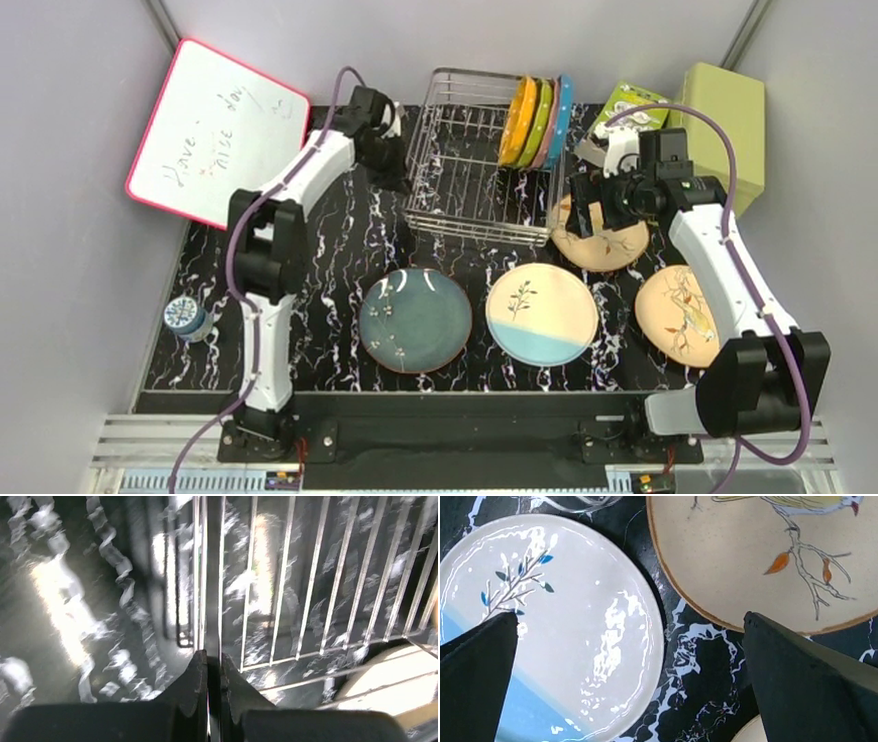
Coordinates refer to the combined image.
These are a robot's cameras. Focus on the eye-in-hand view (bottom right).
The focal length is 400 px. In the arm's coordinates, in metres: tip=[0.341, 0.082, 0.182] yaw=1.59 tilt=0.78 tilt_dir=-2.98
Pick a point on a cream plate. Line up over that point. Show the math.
Cream plate: at (558, 626)
Where the gripper would land: (661, 572)
Gap right in the picture ≈ -0.086 m
Gap up in the picture ≈ -0.044 m
Picture right, in the arm's axes = (cos(yaw), sin(yaw)) = (cos(1.59), sin(1.59)) = (-0.019, 1.000)
Picture up, in the arm's axes = (-sin(yaw), cos(yaw)) = (-1.000, -0.019)
Move = gap right × picture right + gap up × picture up = -0.086 × (-0.019, 1.000) + (-0.044) × (-1.000, -0.019) = (0.046, -0.085) m
Target = tip + move = (0.341, 0.082) + (0.046, -0.085) = (0.387, -0.003) m
Distance to move = √(0.046² + (-0.085)²) = 0.097 m
Lined up before the move (within 0.02 m)? 0.097 ≥ 0.02, so no
